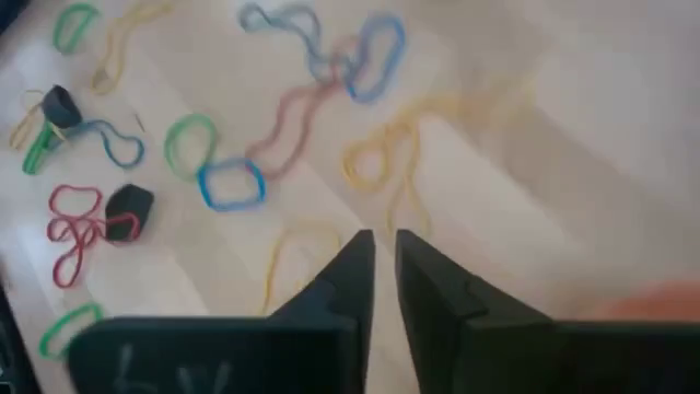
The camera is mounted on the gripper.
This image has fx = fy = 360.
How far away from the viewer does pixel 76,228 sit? About 0.353 metres.
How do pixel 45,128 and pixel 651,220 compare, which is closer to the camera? Pixel 651,220.
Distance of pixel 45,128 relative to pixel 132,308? About 0.243 metres.
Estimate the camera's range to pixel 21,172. About 0.399 metres.
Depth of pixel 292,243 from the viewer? About 0.276 metres.
